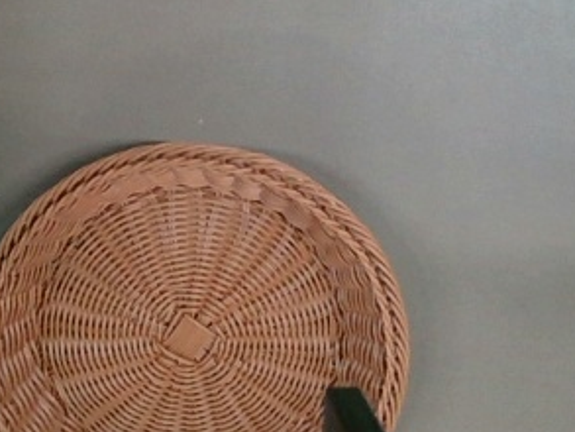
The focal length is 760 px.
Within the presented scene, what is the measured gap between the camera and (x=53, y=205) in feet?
1.576

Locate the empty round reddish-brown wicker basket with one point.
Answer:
(191, 338)

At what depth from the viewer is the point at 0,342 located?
50.7 centimetres

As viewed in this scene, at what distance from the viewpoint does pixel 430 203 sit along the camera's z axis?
55.8 centimetres

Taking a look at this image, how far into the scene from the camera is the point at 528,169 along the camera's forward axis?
1.834 ft

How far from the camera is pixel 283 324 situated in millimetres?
555

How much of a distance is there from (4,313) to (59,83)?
16.1 centimetres

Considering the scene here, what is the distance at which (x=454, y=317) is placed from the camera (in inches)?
22.94

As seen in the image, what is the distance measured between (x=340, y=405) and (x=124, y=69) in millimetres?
410

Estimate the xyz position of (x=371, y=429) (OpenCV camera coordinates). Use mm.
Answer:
(14, 36, 135)

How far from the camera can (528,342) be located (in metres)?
0.594

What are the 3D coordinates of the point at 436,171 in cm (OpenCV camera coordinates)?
(10.4, -3.2, 55.2)

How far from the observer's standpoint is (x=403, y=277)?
57.1cm

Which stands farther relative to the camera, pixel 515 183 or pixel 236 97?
pixel 515 183

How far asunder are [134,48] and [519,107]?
0.887 feet

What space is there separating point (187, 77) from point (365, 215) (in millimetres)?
160

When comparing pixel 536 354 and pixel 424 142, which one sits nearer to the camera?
pixel 424 142

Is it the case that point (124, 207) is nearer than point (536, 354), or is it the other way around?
point (124, 207)
